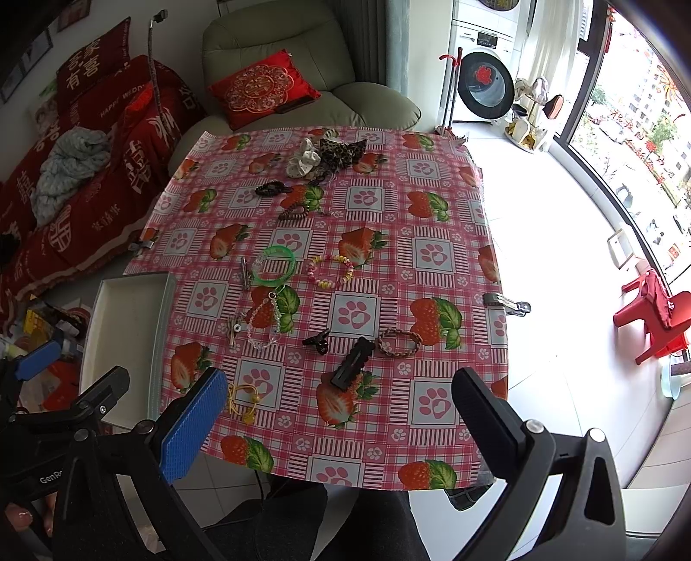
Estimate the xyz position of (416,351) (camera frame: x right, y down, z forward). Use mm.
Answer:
(111, 81, 362)

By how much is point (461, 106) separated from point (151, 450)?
227.6 cm

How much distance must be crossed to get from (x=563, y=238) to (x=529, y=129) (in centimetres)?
95.6

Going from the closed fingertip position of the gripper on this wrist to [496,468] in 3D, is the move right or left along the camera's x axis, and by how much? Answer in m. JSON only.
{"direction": "right", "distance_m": 0.053}

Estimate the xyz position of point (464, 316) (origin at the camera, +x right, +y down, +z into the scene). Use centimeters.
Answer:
(19.8, 3.5, 38.6)

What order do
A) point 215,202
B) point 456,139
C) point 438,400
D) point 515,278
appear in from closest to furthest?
point 438,400 < point 215,202 < point 456,139 < point 515,278

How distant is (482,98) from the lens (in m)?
1.235

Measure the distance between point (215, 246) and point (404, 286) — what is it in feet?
1.180

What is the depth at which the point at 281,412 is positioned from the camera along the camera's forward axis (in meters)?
0.342

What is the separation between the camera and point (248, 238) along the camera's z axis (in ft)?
1.560

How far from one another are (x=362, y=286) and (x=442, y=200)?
26.4 cm

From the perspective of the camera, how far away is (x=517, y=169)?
4.586ft

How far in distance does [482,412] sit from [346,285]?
34.7 cm

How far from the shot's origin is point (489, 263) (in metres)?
0.426

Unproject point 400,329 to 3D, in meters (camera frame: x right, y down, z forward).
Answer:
(0.091, 0.050, 0.383)

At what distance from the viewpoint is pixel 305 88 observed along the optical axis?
916 millimetres

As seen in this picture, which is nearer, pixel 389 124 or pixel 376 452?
pixel 376 452

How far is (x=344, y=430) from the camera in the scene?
325 millimetres

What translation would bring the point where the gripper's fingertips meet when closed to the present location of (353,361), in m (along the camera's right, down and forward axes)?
(0.020, 0.056, 0.230)

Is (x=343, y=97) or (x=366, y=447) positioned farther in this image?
(x=343, y=97)

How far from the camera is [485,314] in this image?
15.23 inches

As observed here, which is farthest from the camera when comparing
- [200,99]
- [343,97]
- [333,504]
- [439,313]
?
[200,99]

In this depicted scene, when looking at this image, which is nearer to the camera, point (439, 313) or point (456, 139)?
point (439, 313)

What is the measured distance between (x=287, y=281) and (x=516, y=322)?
3.367ft

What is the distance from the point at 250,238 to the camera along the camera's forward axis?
47.5 cm

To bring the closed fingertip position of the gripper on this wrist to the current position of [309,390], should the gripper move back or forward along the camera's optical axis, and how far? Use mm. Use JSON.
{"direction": "forward", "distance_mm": 224}

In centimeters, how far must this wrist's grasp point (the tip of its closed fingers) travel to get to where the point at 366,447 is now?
25.2
